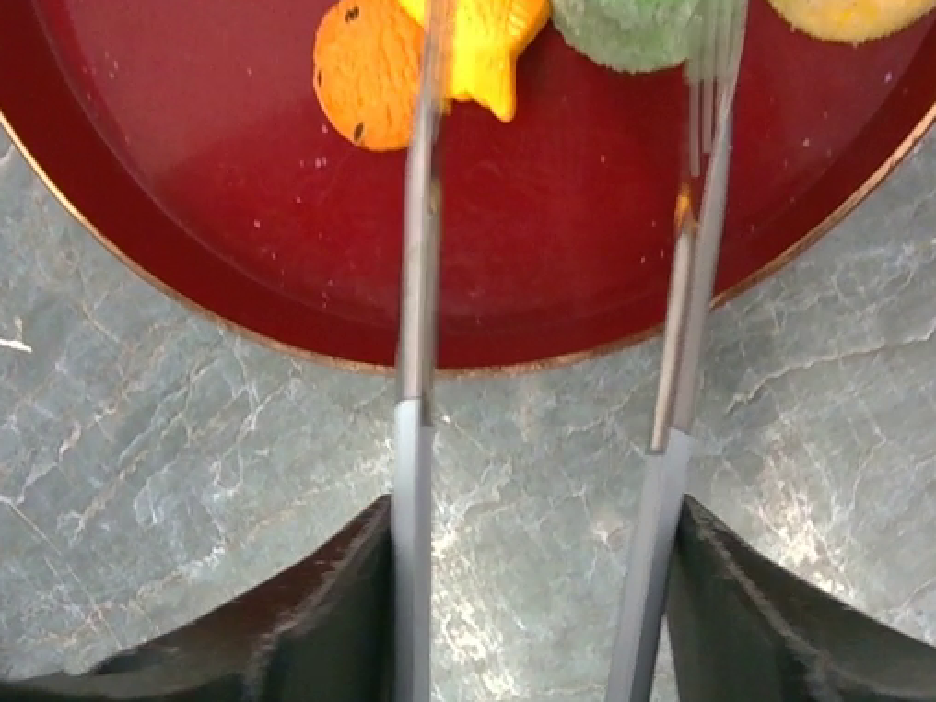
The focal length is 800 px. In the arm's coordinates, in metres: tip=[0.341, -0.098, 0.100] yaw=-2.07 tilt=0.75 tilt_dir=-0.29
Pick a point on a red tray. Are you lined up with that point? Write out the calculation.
Red tray: at (139, 72)
Spot straight below the gripper: (597, 429)
Offset right in the image ~ -0.141 m
Offset up in the image ~ 0.106 m
Image right, in the arm's axes = (cos(yaw), sin(yaw)) = (cos(-2.07), sin(-2.07)) = (-0.479, -0.878)
Image up, in the arm's axes = (-sin(yaw), cos(yaw)) = (0.878, -0.479)
Move = offset right * image right + offset up * image up = -0.141 * (-0.479, -0.878) + 0.106 * (0.878, -0.479) = (0.161, 0.073) m
Goal = tip + move = (0.341, -0.098) + (0.161, 0.073) = (0.502, -0.025) m
Length of the move = sqrt(0.161**2 + 0.073**2) = 0.177 m
Lined up (within 0.02 m)? 0.177 >= 0.02, so no
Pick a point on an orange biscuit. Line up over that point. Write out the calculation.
Orange biscuit: at (367, 32)
Spot straight below the gripper: (597, 429)
Offset right in the image ~ -0.063 m
Offset up in the image ~ 0.111 m
Image right, in the arm's axes = (cos(yaw), sin(yaw)) = (cos(-2.07), sin(-2.07)) = (-0.479, -0.878)
Image up, in the arm's axes = (-sin(yaw), cos(yaw)) = (0.878, -0.479)
Move = offset right * image right + offset up * image up = -0.063 * (-0.479, -0.878) + 0.111 * (0.878, -0.479) = (0.128, 0.002) m
Goal = tip + move = (0.341, -0.098) + (0.128, 0.002) = (0.469, -0.096) m
Length of the move = sqrt(0.128**2 + 0.002**2) = 0.128 m
Lined up before moving (within 0.02 m)? 0.128 >= 0.02, so no
